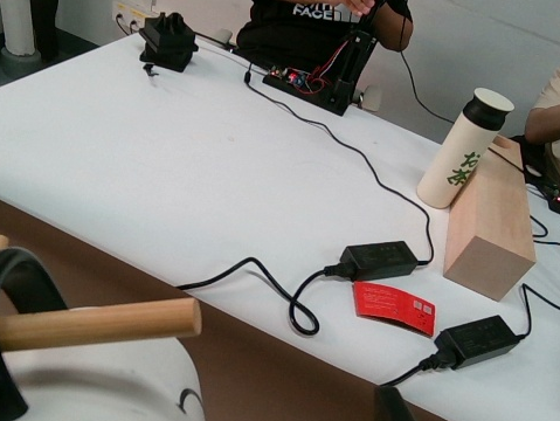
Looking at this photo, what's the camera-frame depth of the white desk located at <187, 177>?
I'd estimate 68.9 centimetres.

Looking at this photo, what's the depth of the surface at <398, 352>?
I'd estimate 55.4 centimetres.

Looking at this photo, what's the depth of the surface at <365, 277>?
I'd estimate 62.3 centimetres.

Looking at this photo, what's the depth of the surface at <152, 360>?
I'd estimate 15.1 centimetres.

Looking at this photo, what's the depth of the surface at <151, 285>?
I'd estimate 52.1 centimetres.

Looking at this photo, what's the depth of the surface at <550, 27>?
I'd estimate 156.9 centimetres.

